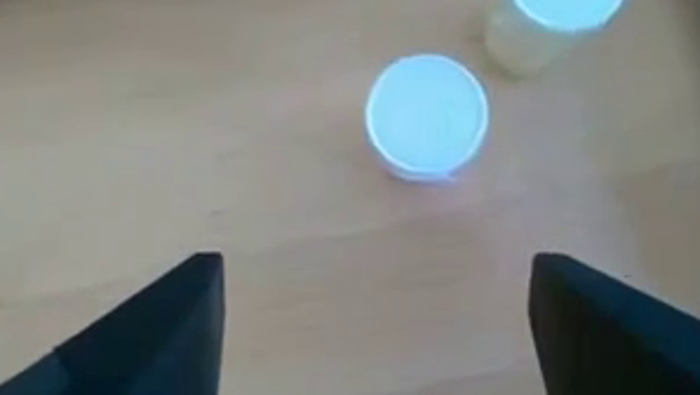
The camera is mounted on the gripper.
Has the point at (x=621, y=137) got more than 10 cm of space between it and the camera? Yep.
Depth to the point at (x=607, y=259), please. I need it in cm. Somewhere near 22.4 cm.
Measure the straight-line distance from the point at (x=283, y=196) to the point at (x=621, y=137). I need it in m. Close to 0.102 m.
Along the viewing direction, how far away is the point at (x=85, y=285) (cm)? 23.4 cm, roughly.
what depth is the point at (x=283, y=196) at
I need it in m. Its depth is about 0.232 m.
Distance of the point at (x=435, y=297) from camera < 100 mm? Nope.
